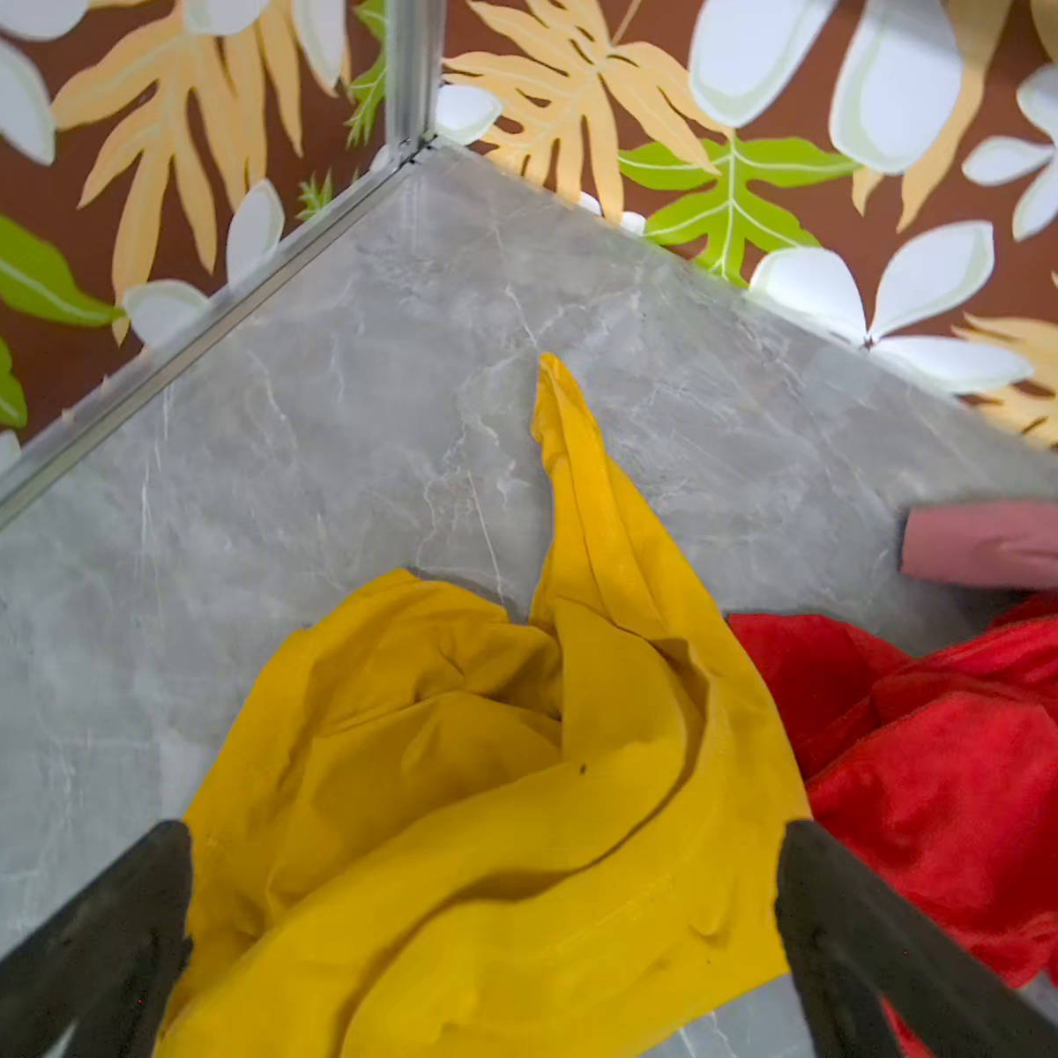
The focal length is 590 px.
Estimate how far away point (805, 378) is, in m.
0.482
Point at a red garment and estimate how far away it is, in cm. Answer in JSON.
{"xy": [1024, 769], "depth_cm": 23.0}
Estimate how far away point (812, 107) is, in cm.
44.1
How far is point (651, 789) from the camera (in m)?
0.182
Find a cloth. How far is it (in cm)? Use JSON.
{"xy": [488, 817], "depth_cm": 18.0}
